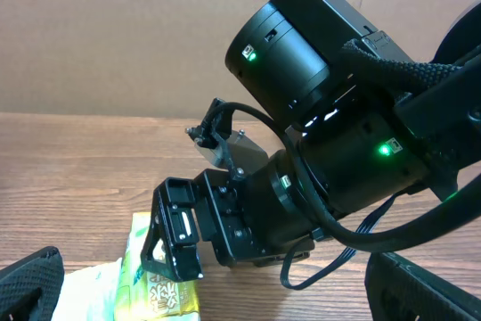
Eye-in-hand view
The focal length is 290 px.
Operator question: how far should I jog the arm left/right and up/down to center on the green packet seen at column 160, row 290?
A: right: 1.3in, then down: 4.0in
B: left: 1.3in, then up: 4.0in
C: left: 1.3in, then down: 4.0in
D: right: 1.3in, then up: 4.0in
C
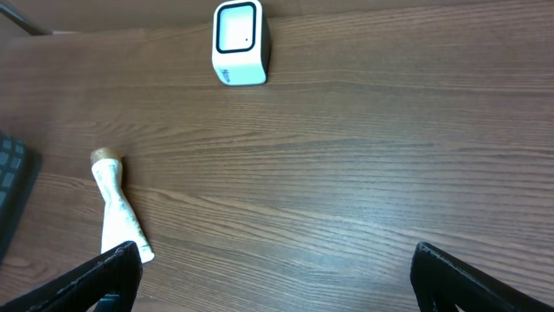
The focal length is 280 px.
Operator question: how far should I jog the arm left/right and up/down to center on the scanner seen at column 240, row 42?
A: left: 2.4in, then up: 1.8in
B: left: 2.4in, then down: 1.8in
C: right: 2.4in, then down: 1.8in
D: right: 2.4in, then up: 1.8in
A
